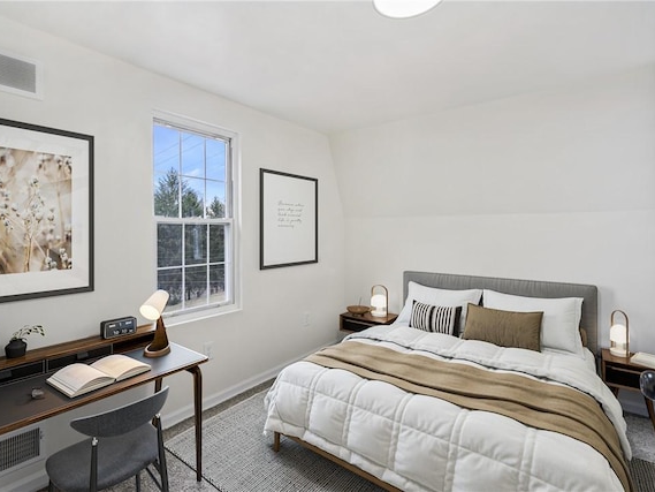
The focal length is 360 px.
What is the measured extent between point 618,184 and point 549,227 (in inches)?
23.0

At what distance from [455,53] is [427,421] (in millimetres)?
2143

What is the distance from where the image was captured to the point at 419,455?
5.79 ft

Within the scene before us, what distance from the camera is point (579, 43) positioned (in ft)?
7.03

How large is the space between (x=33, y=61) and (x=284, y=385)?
2.42 meters

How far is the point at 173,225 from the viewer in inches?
108

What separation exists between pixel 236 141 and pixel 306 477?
261cm

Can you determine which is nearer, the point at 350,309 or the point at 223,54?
the point at 223,54

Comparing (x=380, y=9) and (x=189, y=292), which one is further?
(x=189, y=292)

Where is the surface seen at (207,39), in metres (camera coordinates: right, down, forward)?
(-0.71, -1.21, 2.07)

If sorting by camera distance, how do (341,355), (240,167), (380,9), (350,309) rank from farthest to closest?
(350,309), (240,167), (341,355), (380,9)

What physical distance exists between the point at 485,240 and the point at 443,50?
2026 mm

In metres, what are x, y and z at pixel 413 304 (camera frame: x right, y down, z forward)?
(0.84, 0.57, 3.50)

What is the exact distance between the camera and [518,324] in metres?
2.83

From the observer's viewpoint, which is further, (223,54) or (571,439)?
(223,54)

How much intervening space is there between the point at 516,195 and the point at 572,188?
1.41 ft

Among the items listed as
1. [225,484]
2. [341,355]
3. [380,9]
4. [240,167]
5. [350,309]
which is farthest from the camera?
[350,309]

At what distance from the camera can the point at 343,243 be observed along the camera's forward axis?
4.54 metres

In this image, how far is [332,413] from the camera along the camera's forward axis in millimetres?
2076

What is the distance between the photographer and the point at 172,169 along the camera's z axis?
8.95 ft

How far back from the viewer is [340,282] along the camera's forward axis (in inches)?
176

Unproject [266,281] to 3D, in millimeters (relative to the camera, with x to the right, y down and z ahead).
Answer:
(-595, 346, 3416)

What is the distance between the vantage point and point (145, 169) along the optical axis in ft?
8.17
